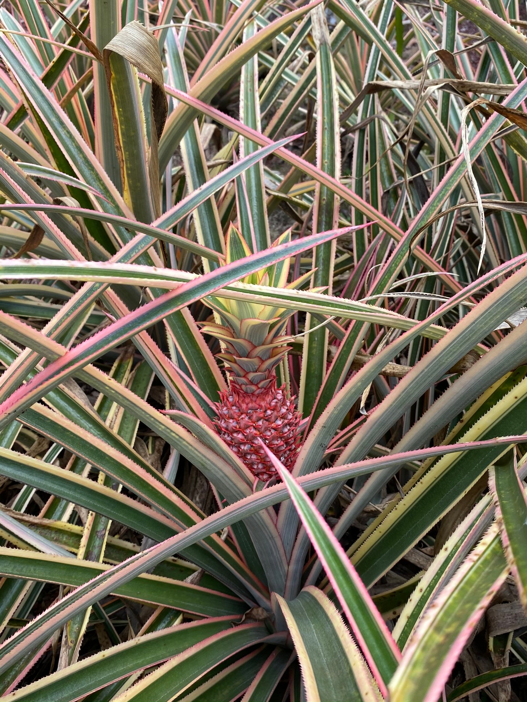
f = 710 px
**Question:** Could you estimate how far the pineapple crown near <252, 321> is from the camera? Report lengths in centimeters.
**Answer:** about 71.3 cm

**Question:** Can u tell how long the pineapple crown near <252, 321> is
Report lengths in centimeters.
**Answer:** about 17.6 cm

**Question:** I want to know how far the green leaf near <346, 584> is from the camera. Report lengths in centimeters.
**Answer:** about 55.5 cm

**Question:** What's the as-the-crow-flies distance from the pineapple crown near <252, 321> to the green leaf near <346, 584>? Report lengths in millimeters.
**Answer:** about 276 mm

